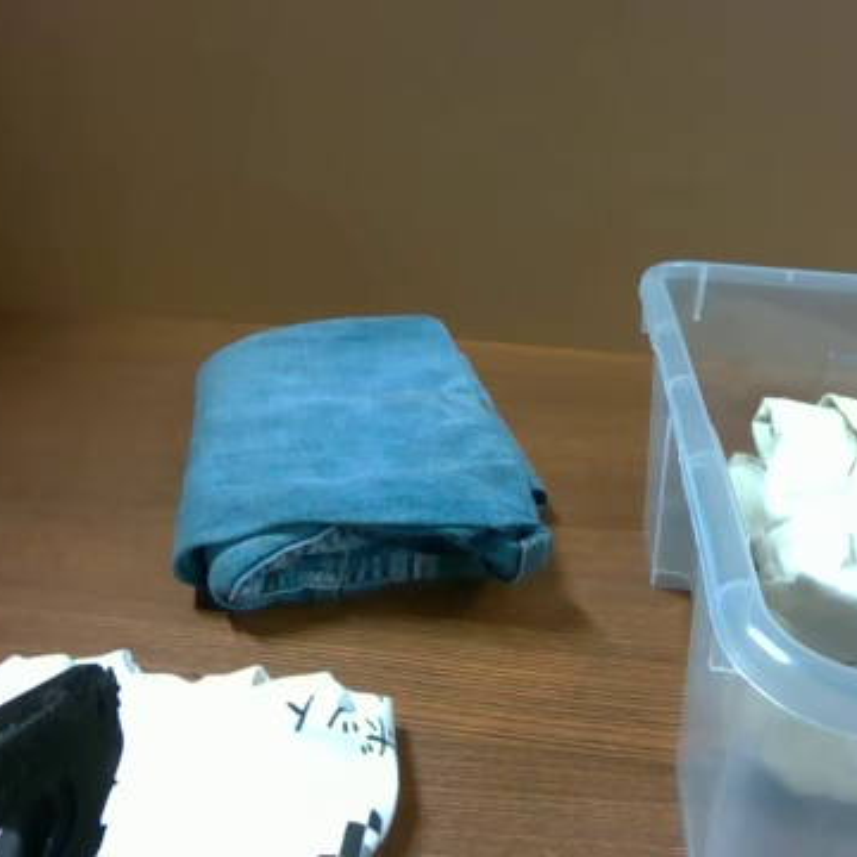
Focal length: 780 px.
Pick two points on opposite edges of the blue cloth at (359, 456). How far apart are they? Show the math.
Physical size ~ 16.4 cm
Edge pixels: (186, 476), (512, 440)
Apparent size = sqrt((512 - 186)**2 + (476 - 440)**2) = 328 px
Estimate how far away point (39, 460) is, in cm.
44.6
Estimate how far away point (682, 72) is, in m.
0.513
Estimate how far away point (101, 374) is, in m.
0.542
